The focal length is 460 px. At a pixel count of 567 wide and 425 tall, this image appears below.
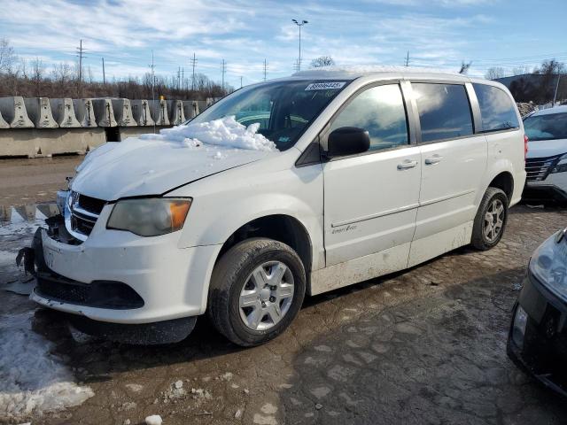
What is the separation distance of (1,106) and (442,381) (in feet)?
41.3

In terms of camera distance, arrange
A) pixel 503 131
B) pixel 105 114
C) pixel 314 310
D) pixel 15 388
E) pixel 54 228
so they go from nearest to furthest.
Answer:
pixel 15 388 < pixel 54 228 < pixel 314 310 < pixel 503 131 < pixel 105 114

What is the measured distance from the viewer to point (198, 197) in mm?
2600

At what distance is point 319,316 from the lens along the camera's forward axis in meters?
3.51

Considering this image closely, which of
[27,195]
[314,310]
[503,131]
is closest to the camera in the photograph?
[314,310]

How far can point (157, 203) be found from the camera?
2555mm

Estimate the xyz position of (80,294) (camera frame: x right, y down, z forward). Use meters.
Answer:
(-1.21, 0.49, 2.71)

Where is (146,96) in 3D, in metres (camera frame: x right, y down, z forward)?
(-16.91, -14.40, 56.34)

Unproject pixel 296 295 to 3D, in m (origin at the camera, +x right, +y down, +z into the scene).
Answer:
(0.09, 0.57, 3.14)

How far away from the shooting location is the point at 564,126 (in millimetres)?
8242

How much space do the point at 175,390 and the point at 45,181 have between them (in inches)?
298

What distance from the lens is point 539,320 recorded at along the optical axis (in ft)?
7.63

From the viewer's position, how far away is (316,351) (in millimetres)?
3010

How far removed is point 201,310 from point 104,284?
0.57 m

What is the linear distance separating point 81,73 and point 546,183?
68.1 meters

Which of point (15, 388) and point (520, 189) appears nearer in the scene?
point (15, 388)

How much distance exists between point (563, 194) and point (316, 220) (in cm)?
607

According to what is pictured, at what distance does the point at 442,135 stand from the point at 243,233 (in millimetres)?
2166

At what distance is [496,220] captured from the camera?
5066 millimetres

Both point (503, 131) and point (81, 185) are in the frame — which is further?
point (503, 131)

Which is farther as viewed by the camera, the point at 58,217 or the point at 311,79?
the point at 311,79

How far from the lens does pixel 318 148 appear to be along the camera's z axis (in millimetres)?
3178

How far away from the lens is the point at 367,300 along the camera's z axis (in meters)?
3.80
